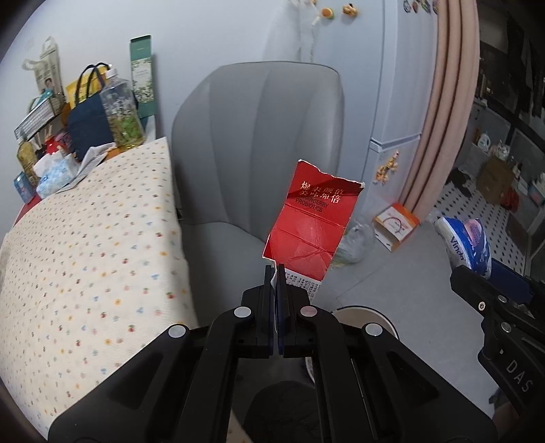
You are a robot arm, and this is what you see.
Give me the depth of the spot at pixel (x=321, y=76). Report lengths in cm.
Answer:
31.1 cm
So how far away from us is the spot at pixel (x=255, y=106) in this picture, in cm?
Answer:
43.9 cm
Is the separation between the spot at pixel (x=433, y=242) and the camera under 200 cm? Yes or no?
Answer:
Yes
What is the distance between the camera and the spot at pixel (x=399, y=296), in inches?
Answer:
33.7 in
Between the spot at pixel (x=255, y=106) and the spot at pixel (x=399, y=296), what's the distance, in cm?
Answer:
102.7 cm
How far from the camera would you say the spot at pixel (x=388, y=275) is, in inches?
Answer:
37.2 in
